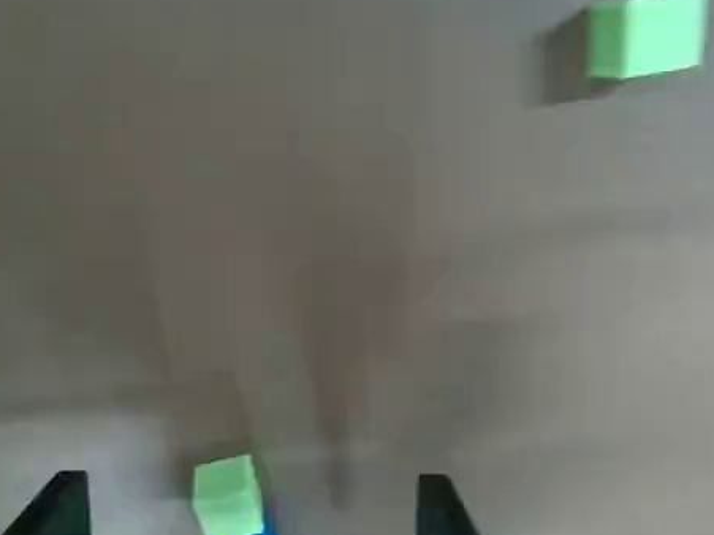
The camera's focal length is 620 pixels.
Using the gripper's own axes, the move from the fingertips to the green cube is 10 centimeters right, 12 centimeters up and 2 centimeters forward.
